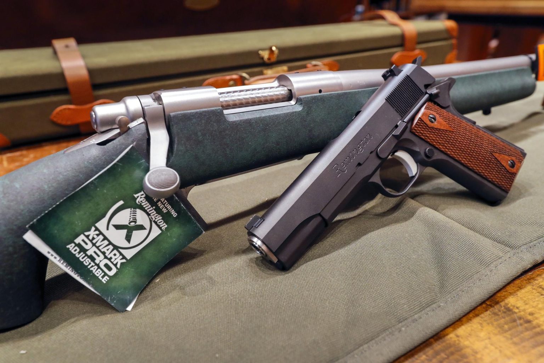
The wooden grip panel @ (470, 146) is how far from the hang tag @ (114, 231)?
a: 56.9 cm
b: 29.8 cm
b
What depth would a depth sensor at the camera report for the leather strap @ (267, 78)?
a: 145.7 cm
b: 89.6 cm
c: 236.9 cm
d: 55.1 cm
d
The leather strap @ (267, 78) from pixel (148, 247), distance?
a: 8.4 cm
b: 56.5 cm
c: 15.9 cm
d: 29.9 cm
d
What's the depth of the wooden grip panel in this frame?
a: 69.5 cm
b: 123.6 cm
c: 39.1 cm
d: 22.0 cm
c
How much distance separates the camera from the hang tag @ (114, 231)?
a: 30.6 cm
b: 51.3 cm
a
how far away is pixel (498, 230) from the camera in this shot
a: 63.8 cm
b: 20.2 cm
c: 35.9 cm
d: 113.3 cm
c
